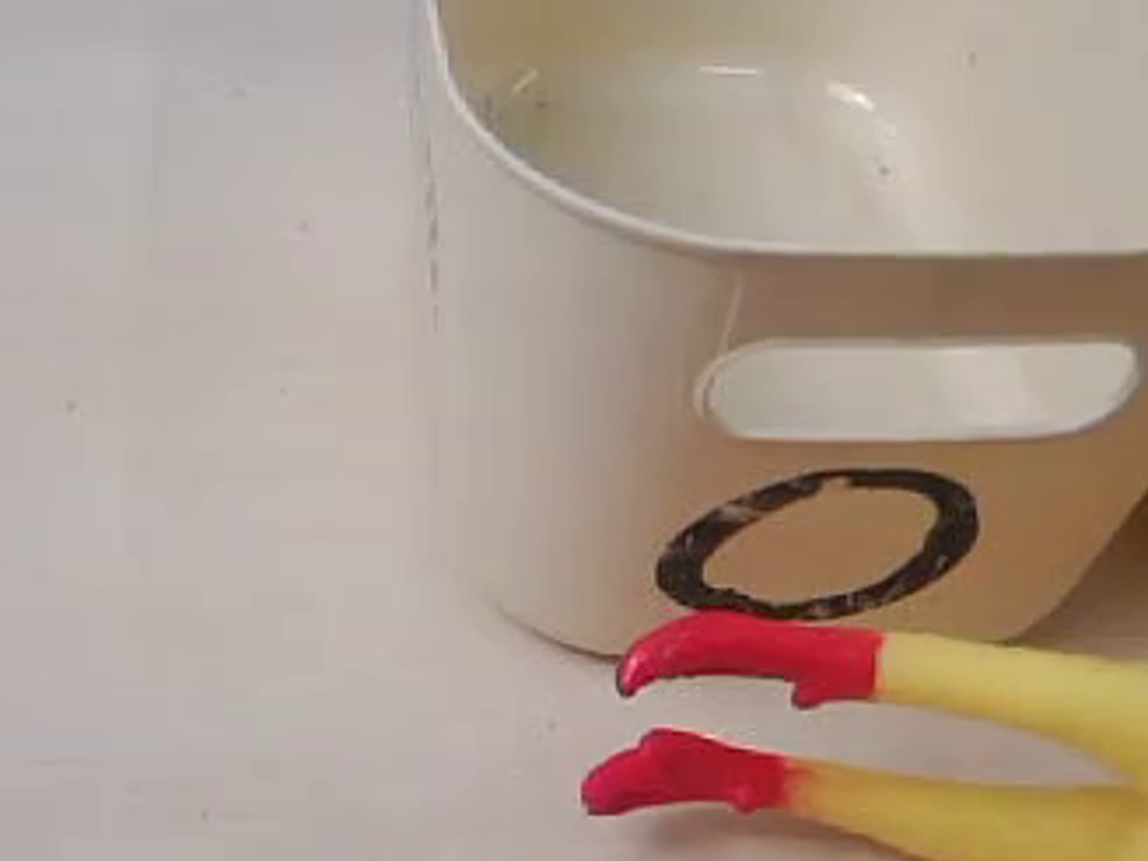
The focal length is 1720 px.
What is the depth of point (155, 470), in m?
0.43
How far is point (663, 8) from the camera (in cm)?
52.3
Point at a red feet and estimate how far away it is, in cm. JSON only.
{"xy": [677, 768], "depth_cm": 35.5}
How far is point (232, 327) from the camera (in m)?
0.47
